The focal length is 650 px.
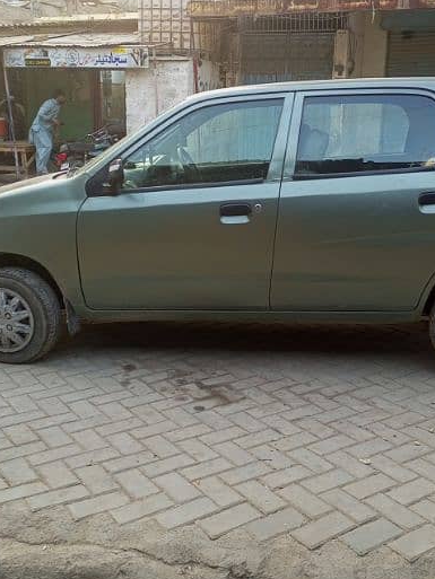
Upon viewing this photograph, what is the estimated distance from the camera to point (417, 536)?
2.50 meters

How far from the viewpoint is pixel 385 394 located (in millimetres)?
3791

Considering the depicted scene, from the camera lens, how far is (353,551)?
2.44 m

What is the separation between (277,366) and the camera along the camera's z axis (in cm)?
421

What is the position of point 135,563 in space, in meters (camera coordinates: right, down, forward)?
(-0.29, 0.96, 2.41)

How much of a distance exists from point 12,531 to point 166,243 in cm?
183

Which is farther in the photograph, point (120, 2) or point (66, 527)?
point (120, 2)

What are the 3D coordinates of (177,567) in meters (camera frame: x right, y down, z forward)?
(-0.14, 0.97, 2.39)

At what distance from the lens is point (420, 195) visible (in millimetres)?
3690

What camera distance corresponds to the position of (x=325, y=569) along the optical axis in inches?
92.5

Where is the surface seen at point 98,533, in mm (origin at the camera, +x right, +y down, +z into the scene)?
(-447, 919, 2585)

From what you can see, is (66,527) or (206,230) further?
(206,230)

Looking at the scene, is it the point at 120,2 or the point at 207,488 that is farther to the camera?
the point at 120,2

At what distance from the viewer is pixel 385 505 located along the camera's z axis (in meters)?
2.71

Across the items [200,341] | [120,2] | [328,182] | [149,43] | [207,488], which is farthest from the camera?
[120,2]

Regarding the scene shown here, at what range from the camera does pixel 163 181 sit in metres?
3.97

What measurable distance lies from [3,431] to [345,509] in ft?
5.80

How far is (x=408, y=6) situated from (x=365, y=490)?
380 inches

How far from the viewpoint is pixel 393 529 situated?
8.37 ft

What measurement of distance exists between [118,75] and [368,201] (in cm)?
1321

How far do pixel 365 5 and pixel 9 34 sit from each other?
350 inches

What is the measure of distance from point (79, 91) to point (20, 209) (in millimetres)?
13300

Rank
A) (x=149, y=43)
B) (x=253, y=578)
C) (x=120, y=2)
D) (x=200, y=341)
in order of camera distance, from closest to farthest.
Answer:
(x=253, y=578)
(x=200, y=341)
(x=149, y=43)
(x=120, y=2)
